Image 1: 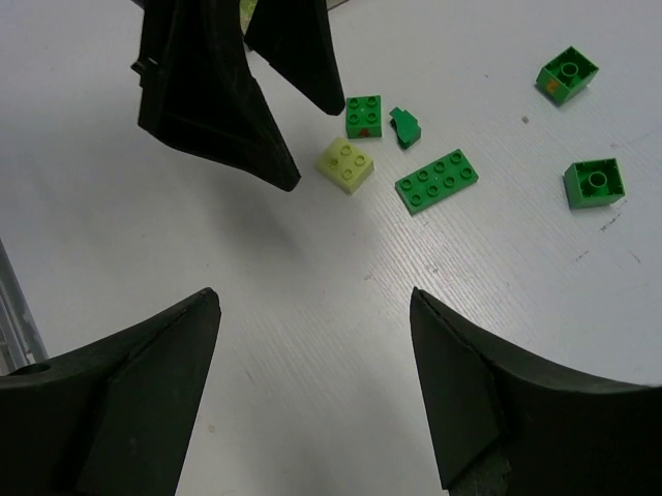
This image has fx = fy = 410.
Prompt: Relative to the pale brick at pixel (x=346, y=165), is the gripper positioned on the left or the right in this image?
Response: left

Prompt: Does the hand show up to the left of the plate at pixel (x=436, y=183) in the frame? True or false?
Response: True

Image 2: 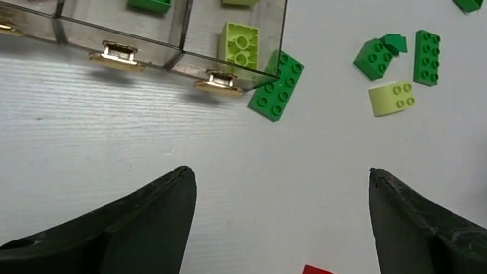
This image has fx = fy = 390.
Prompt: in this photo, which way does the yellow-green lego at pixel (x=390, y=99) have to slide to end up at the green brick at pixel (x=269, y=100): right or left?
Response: left

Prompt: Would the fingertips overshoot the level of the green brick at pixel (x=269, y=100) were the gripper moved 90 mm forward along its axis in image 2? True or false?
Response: False

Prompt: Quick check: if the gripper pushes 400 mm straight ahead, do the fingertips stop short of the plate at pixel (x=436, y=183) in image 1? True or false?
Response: False

